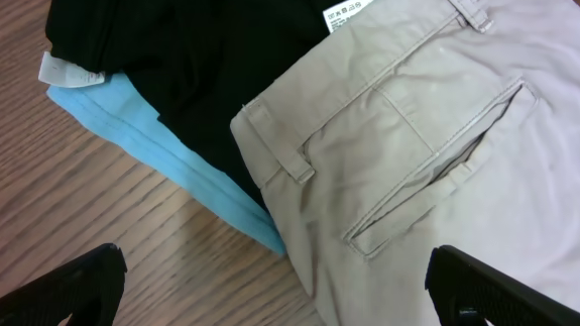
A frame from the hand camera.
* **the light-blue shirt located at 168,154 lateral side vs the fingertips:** left
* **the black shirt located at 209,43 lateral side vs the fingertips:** left
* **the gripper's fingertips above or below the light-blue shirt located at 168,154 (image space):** below
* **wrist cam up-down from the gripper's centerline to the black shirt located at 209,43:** 45 millimetres up
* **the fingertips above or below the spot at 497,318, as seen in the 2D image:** above
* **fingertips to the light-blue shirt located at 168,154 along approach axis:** 121 millimetres
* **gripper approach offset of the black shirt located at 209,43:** 124 millimetres
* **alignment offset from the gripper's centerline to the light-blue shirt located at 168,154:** 71 millimetres left / 26 millimetres down
